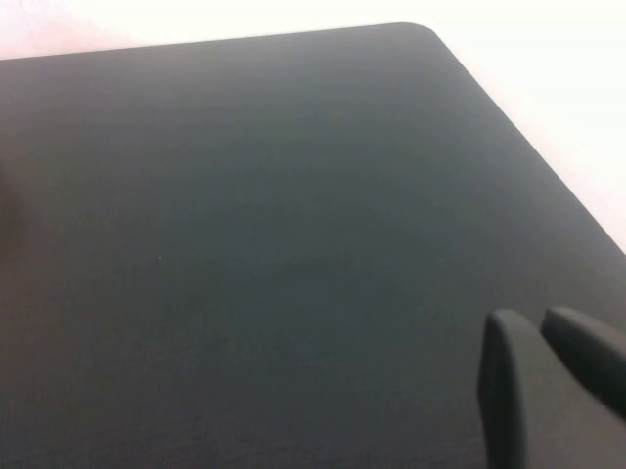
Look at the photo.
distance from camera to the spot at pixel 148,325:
30.4 cm.
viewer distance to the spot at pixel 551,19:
49.3 cm.
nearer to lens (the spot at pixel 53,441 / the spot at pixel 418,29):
The spot at pixel 53,441.
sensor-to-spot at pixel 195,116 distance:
45.9 cm.
